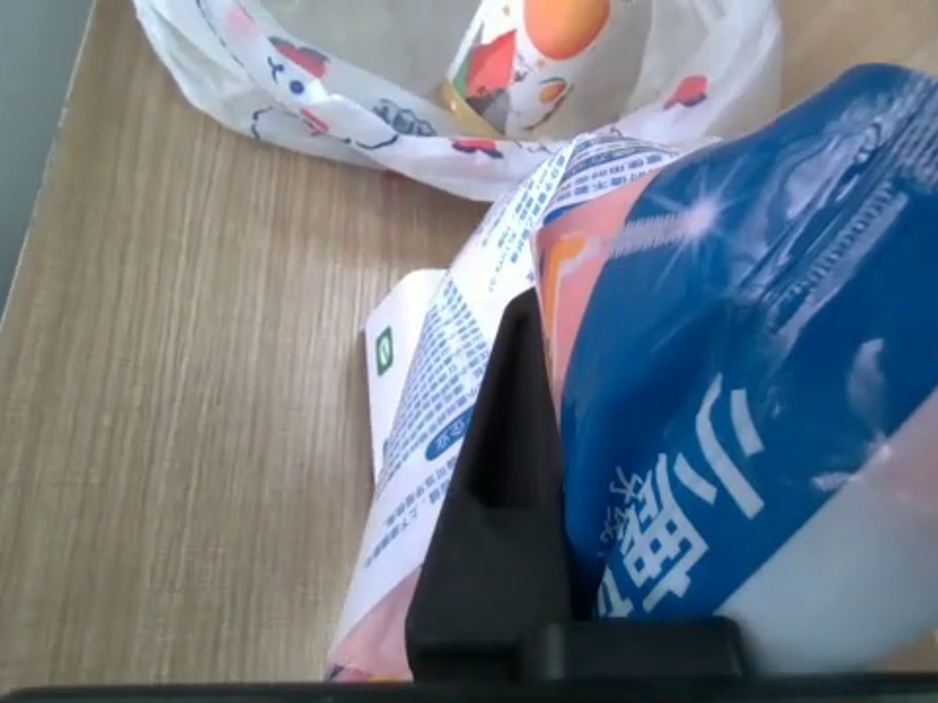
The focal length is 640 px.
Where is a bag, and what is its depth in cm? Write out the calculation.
Pixel: (358, 71)
Opposite edges: (190, 100), (776, 100)
Span in pixels = 776 − 190 = 586 px
Physical span ≈ 29.5 cm
Depth = focal length × physical span ÷ span in pixels = 640 × 29.5 ÷ 586 = 32.2 cm
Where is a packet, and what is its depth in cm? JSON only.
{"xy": [845, 301], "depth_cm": 4.8}
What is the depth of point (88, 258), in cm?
24.6
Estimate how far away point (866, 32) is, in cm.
48.1
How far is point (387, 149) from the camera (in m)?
0.277
